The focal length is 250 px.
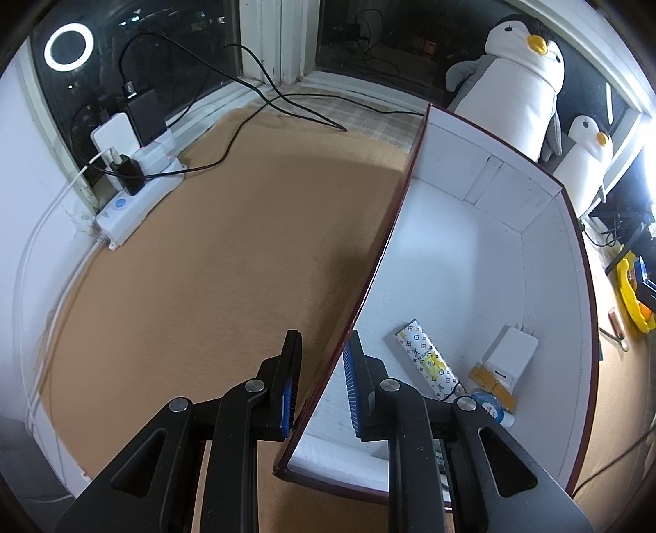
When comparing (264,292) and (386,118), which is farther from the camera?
(386,118)

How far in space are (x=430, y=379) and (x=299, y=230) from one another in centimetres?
17.2

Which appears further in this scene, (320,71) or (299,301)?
(320,71)

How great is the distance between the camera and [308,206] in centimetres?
24.7

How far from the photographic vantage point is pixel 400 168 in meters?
0.292

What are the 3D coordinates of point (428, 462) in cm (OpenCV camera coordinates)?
(2.6, 4.6, 4.5)

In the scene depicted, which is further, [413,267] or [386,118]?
[386,118]

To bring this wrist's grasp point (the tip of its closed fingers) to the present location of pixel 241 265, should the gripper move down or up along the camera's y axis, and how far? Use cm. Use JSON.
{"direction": "up", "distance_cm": 4.1}

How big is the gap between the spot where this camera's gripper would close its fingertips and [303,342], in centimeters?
5.9

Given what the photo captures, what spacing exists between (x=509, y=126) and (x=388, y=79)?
0.899 ft

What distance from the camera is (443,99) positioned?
13.52 inches

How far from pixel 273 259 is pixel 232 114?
294 millimetres

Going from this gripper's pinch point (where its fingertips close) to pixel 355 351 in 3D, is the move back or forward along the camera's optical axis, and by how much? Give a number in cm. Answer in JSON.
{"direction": "back", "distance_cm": 3.5}

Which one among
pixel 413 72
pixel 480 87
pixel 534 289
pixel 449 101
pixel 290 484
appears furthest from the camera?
pixel 413 72

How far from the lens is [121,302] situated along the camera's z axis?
182mm

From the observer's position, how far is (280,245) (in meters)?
0.223

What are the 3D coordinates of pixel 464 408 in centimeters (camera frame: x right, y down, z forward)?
(4.4, 4.3, 6.2)

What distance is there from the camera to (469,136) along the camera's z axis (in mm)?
205

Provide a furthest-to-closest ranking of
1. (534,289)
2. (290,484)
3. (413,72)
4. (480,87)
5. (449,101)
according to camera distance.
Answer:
1. (413,72)
2. (449,101)
3. (480,87)
4. (534,289)
5. (290,484)

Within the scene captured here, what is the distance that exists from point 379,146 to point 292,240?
0.197 m

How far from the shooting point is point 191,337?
17.8cm

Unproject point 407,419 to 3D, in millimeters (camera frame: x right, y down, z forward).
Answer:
(24, 42, 61)

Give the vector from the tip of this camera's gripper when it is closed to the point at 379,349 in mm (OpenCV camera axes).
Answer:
(43, 24, 55)

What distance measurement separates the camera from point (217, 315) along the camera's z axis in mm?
189

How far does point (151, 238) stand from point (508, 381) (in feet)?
1.188

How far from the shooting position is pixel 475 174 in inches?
9.39

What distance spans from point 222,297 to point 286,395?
0.463ft
